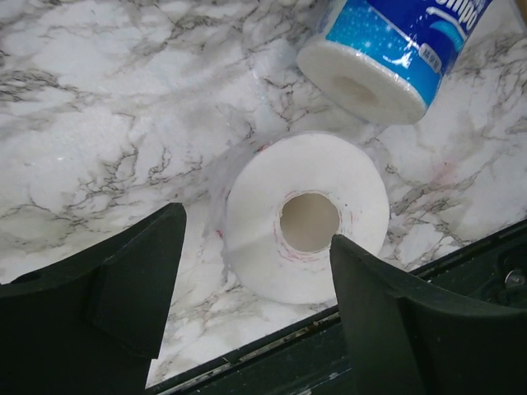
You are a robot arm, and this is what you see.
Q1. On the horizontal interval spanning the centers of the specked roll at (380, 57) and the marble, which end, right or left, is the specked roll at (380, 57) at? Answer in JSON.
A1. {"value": "right"}

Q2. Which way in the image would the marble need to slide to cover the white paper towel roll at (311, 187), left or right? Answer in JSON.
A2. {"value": "right"}

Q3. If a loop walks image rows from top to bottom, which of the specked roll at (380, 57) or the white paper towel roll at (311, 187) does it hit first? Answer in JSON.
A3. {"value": "the specked roll"}

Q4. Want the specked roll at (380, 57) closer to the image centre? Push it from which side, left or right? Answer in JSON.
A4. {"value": "right"}

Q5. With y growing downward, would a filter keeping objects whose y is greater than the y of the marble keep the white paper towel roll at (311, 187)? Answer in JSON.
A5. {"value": "yes"}

